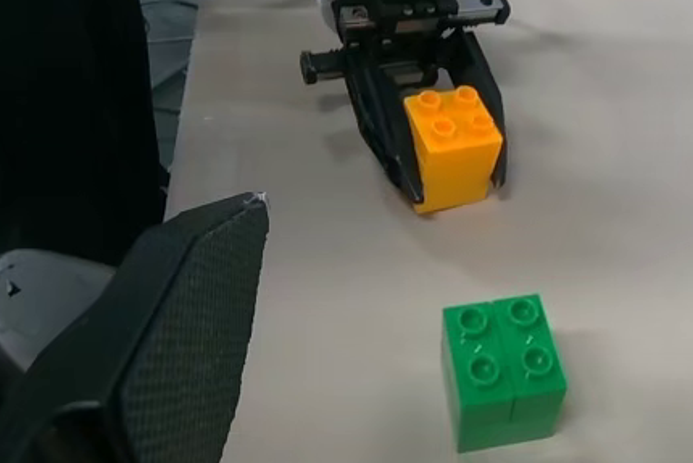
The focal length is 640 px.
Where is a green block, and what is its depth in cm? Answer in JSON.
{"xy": [505, 370], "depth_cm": 18.1}
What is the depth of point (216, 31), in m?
0.349
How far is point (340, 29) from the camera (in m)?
0.271
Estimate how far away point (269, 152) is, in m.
0.286
